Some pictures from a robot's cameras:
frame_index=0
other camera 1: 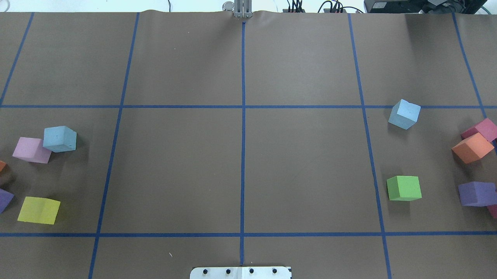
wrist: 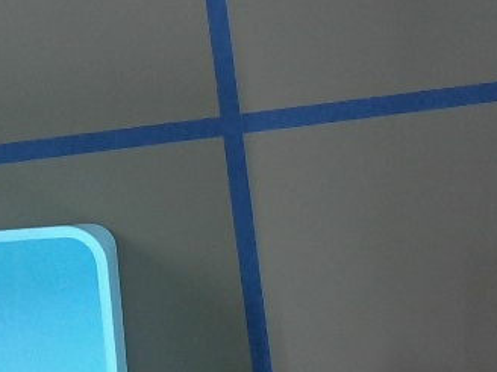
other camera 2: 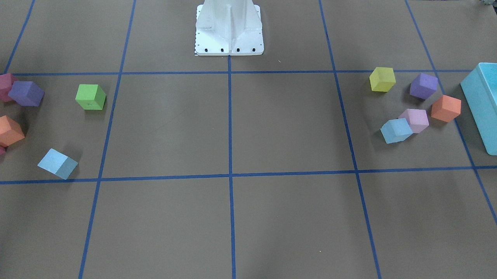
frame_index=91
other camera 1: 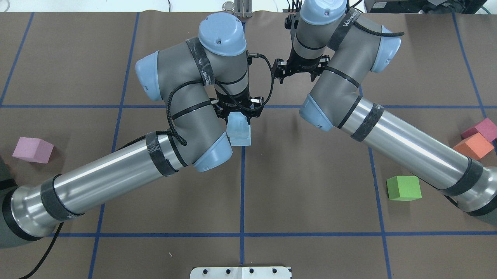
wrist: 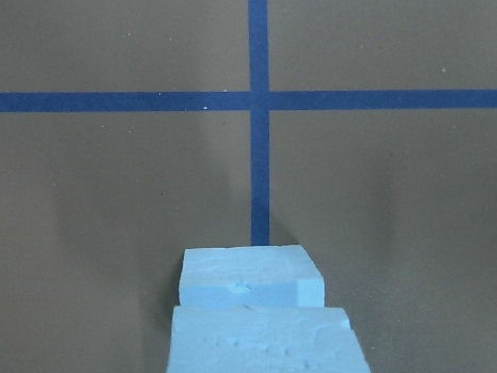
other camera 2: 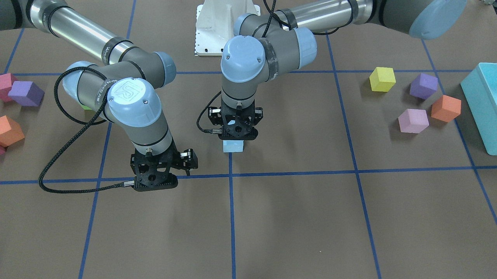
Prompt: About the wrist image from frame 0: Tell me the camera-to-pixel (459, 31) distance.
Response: 36.0cm.

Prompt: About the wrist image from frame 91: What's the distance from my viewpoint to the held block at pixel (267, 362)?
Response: 15.3cm.

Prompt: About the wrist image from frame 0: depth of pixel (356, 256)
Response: 36.3cm.

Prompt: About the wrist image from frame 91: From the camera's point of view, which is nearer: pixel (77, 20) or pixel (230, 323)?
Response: Pixel (230, 323).

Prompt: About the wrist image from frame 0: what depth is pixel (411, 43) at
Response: 35.9cm.

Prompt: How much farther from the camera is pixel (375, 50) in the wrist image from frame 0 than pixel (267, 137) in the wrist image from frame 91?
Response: 9.6cm.

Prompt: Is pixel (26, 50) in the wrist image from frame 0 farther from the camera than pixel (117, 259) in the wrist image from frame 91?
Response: Yes.

